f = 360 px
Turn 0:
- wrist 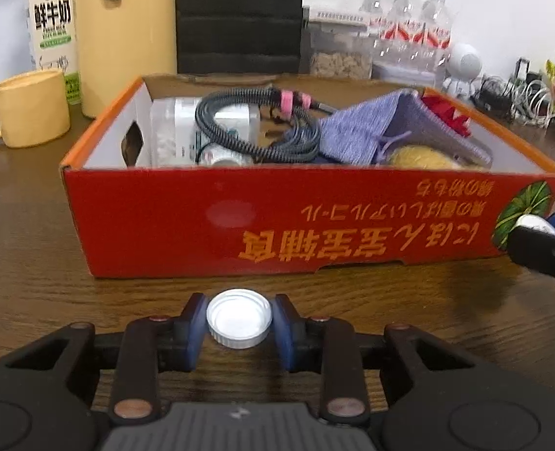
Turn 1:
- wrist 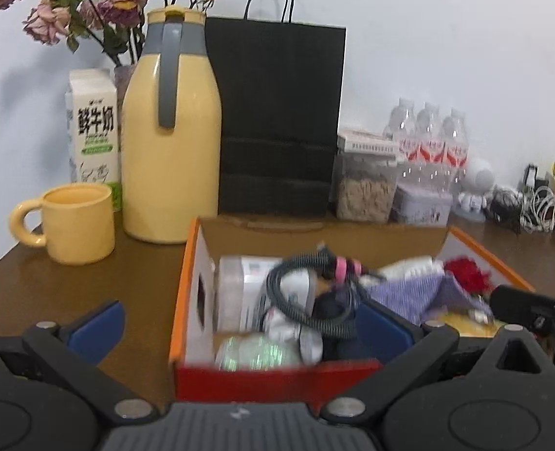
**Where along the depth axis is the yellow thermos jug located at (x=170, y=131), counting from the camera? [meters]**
The estimated depth of the yellow thermos jug located at (x=170, y=131) from the camera is 0.418 m.

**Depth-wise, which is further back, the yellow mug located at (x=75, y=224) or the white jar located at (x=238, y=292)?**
Comparing how far the yellow mug located at (x=75, y=224) and the white jar located at (x=238, y=292) are from the camera, the farther is the yellow mug.

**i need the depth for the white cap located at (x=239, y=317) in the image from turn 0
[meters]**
The camera's distance to the white cap located at (x=239, y=317) in the image from turn 0 comes out to 0.138 m.

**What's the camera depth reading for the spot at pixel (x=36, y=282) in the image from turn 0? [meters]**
Relative to the camera, the spot at pixel (x=36, y=282) in the image from turn 0 sits at a depth of 0.182 m.

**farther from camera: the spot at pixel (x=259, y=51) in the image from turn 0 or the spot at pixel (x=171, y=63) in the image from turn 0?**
Comparing the spot at pixel (x=171, y=63) in the image from turn 0 and the spot at pixel (x=259, y=51) in the image from turn 0, the more distant object is the spot at pixel (x=259, y=51) in the image from turn 0.

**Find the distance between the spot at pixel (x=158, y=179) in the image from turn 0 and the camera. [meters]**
Along the camera's viewing axis, the spot at pixel (x=158, y=179) in the image from turn 0 is 0.157 m out.

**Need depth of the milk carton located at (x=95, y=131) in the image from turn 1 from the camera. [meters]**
The z-distance from the camera to the milk carton located at (x=95, y=131) in the image from turn 1 is 0.490 m.

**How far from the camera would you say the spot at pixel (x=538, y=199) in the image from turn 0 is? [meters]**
By my estimate, the spot at pixel (x=538, y=199) in the image from turn 0 is 0.210 m from the camera.

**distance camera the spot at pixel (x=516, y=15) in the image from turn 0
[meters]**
The distance between the lens and the spot at pixel (x=516, y=15) in the image from turn 0 is 0.606 m.

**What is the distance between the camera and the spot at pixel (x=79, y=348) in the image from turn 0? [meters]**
By my estimate, the spot at pixel (x=79, y=348) in the image from turn 0 is 0.077 m from the camera.

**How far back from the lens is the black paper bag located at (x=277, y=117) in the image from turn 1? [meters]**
The distance from the camera to the black paper bag located at (x=277, y=117) in the image from turn 1 is 0.570 m.

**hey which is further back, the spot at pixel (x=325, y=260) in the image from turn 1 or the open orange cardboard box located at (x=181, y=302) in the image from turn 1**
Between the spot at pixel (x=325, y=260) in the image from turn 1 and the open orange cardboard box located at (x=181, y=302) in the image from turn 1, the greater distance from the camera belongs to the spot at pixel (x=325, y=260) in the image from turn 1.

